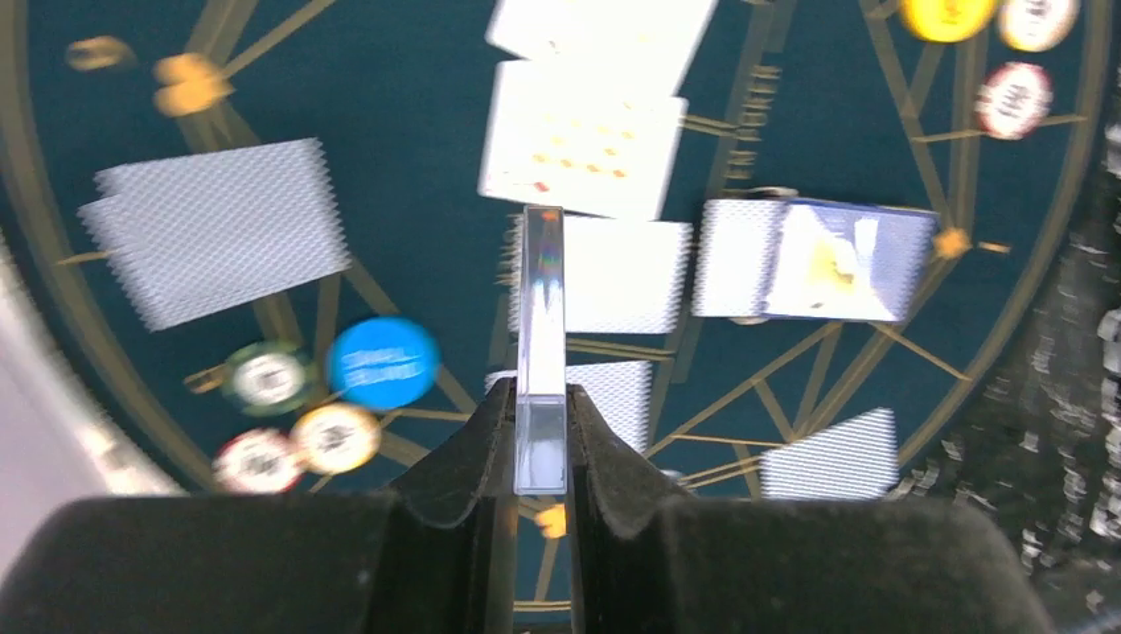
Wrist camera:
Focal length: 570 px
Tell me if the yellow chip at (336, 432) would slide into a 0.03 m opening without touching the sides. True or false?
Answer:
false
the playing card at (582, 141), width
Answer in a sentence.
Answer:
The playing card at (582, 141) is approximately 0.062 m in width.
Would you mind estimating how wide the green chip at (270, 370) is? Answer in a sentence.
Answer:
The estimated width of the green chip at (270, 370) is 0.043 m.
